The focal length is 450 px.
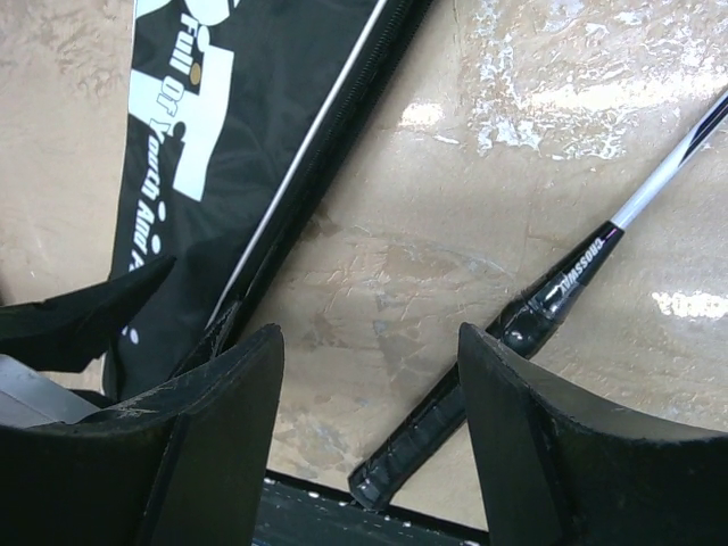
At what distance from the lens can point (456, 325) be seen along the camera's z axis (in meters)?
0.24

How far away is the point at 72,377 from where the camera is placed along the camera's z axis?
16.96 inches

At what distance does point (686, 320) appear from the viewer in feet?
0.64

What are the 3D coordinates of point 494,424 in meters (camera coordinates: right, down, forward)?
(0.028, 0.034, 0.104)

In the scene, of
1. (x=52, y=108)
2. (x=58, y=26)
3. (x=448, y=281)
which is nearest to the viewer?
(x=448, y=281)

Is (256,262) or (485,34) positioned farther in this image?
(256,262)

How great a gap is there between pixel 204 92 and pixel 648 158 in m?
0.23

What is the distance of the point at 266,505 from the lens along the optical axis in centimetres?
34.1

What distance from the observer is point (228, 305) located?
26.2cm

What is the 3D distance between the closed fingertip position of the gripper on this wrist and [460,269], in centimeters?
10.2

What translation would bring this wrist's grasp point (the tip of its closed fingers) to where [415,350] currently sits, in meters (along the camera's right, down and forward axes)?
(0.026, 0.023, 0.110)

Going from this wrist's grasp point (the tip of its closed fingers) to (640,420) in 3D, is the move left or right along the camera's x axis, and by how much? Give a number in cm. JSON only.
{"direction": "right", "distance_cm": 4.4}

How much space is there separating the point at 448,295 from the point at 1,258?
1.523 feet

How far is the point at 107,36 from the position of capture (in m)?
0.32

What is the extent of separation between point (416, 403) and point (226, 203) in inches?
6.27

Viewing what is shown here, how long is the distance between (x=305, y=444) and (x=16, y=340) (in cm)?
19.6

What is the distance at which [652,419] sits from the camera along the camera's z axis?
0.07 m

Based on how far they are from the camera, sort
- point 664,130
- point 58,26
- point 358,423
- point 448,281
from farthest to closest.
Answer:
1. point 58,26
2. point 358,423
3. point 448,281
4. point 664,130

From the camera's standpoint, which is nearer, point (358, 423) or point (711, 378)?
point (711, 378)

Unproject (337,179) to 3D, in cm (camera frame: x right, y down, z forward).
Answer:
(-2.1, -5.8, 25.8)

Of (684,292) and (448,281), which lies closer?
(684,292)

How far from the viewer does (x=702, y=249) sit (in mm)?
187

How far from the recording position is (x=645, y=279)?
0.20m

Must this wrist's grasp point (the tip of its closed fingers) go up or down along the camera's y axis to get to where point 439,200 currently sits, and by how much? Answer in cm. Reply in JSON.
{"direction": "up", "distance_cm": 5.9}

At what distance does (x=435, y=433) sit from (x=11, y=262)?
45.1 cm

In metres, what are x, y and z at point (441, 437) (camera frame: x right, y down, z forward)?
(0.037, 0.085, 0.241)

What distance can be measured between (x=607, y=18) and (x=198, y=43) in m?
0.21
